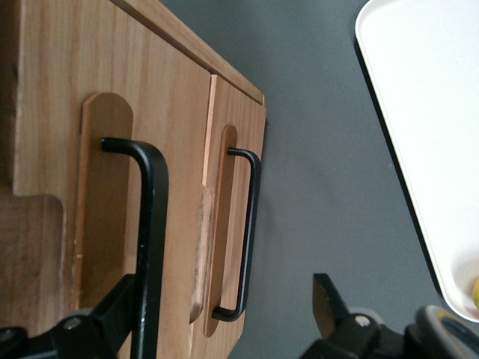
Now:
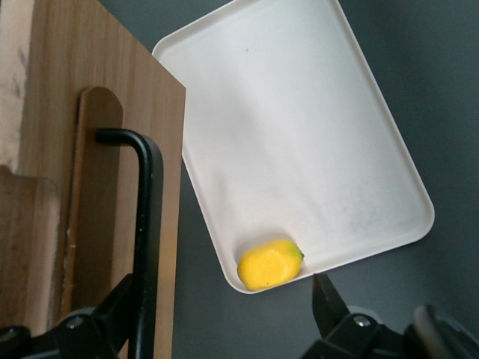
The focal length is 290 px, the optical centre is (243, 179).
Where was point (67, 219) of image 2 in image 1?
moved
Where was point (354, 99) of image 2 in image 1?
out of view
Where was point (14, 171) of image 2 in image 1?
moved
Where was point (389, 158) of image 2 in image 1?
out of view
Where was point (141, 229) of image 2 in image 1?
moved
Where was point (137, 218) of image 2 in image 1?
moved
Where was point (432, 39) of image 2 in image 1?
out of view
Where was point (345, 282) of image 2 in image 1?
out of view
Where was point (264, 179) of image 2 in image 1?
out of view
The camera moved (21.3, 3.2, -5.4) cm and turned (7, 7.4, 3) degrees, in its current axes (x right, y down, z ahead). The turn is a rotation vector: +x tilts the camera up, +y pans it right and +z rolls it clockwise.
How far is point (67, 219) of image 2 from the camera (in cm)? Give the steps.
Same point in image 1: it moved, so can't triangulate
Estimated depth ~ 12.8 cm
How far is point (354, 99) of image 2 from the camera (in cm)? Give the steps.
Same point in image 1: out of view, so can't triangulate
Estimated depth ~ 36.5 cm
